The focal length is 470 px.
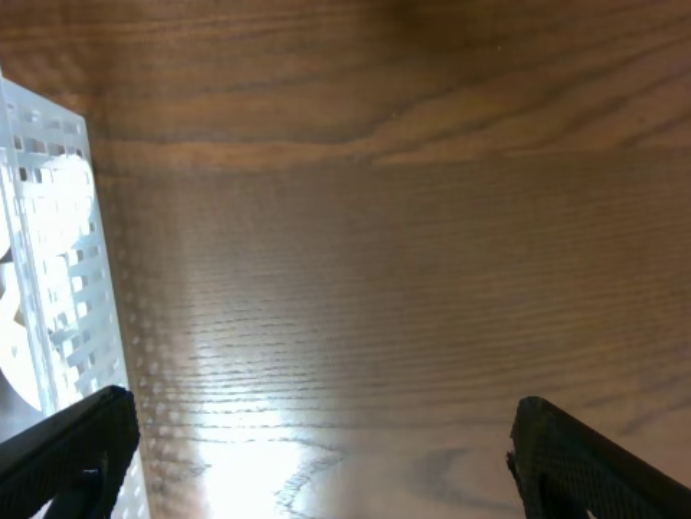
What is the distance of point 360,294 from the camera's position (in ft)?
0.921

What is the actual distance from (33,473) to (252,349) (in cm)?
22.1

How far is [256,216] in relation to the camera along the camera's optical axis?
27.1cm

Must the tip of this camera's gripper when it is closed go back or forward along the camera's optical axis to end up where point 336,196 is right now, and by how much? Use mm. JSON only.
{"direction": "forward", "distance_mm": 177}

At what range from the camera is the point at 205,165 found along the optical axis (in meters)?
0.265

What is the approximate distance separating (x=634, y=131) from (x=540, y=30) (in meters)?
0.080

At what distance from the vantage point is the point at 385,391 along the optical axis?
11.42 inches

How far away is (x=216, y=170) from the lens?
266mm

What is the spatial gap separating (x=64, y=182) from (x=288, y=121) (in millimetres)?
122

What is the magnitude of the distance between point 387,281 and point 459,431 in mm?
106

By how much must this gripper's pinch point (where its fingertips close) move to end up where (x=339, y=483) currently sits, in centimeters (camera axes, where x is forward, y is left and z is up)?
(20.2, -0.1, -10.8)

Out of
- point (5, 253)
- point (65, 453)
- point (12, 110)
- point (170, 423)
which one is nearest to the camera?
point (65, 453)

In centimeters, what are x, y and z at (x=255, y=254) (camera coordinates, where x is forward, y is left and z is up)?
(27.4, 5.3, 0.3)

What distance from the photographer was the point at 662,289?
0.291 meters

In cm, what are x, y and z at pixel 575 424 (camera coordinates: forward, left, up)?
(8.1, -3.9, -2.8)

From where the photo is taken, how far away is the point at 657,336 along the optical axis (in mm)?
295

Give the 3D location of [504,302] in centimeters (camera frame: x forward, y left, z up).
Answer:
(28.6, -9.5, -2.6)

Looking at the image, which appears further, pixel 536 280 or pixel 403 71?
pixel 536 280

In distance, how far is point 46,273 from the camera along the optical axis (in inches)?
7.89

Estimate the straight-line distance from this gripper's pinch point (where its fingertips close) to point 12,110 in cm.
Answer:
18.3

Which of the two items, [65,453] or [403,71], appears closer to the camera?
[65,453]

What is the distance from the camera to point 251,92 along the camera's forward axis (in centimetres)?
26.1

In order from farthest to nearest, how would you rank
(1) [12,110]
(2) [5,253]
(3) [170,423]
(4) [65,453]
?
(3) [170,423], (2) [5,253], (1) [12,110], (4) [65,453]

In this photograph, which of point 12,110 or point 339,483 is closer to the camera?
point 12,110

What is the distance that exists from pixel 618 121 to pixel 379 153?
0.139 metres

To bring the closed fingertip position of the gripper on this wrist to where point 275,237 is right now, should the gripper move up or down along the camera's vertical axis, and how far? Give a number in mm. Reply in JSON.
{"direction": "up", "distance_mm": 48}

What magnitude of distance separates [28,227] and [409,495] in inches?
10.40
